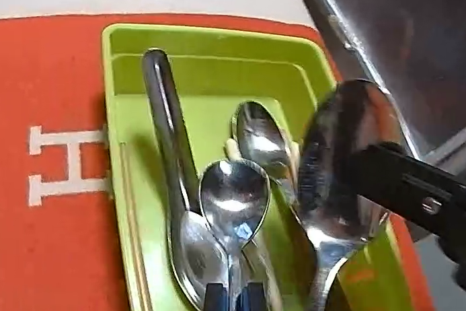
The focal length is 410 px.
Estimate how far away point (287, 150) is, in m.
0.225
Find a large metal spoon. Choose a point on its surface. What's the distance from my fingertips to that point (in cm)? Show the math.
Where the fingertips would meet: pixel (225, 300), depth: about 13.1 cm
Large metal spoon: pixel (356, 117), depth: about 15.1 cm
Forward = object depth - fingertip depth = 15.1 - 13.1 = 2.0 cm
Right of the fingertips: about 5.0 cm
Down from the fingertips: about -6.3 cm
Straight-line distance = sqrt(forward^2 + right^2 + down^2) = sqrt(2.0^2 + 5.0^2 + (-6.3)^2) = 8.3 cm
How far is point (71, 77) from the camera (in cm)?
21.7
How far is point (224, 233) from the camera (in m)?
0.139
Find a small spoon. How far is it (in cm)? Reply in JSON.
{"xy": [259, 139], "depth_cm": 21.6}
